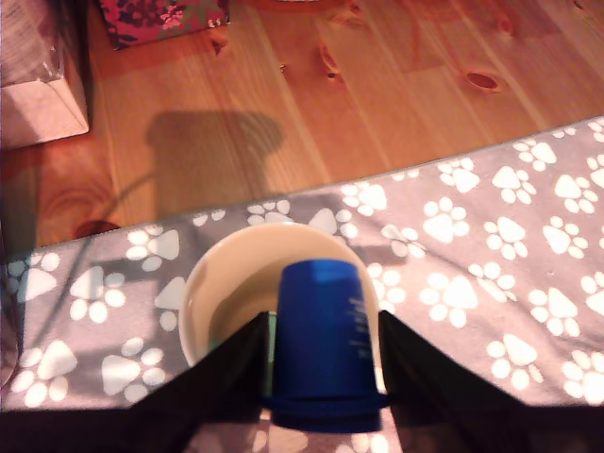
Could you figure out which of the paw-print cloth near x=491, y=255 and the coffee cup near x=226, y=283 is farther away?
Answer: The paw-print cloth lies farther out.
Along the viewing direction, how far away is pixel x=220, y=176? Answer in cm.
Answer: Estimated at 29.4cm.
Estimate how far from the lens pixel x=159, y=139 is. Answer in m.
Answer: It's roughly 0.303m from the lens.
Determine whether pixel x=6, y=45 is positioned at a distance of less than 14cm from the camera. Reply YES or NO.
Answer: NO
